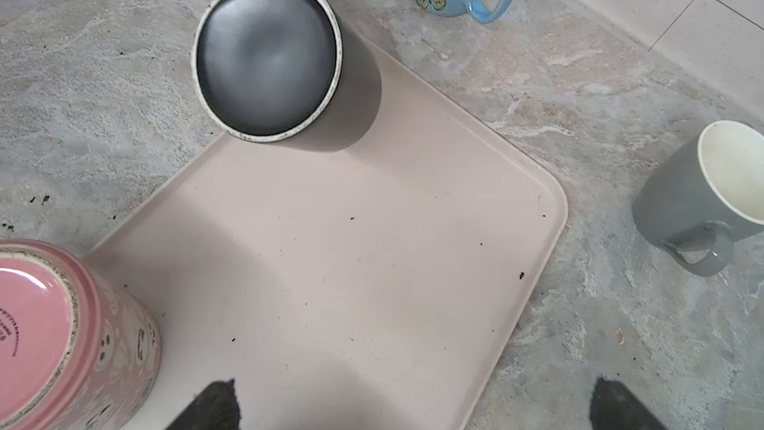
To close the sideways distance to the pink ghost-print mug, should the arm shift right or left as seen by the wrist camera?
(1) left
(2) right
Answer: 1
Seen from the reverse side of a transparent slide of this photo, which side of the pink ghost-print mug is the handle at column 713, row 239 on: left or right?
(1) right
(2) left
Answer: 2
If objects in the photo were listed from top to bottom, which of the pink ghost-print mug or the handle would come later?
(1) the pink ghost-print mug
(2) the handle
Answer: 1
If the image were displayed upside down on a monitor, which of the handle or the pink ghost-print mug would a viewer see further down the screen?
(1) the handle
(2) the pink ghost-print mug
Answer: 1
If the handle switched sides relative to the gripper, would it end up on the camera's right?
(1) yes
(2) no
Answer: 2
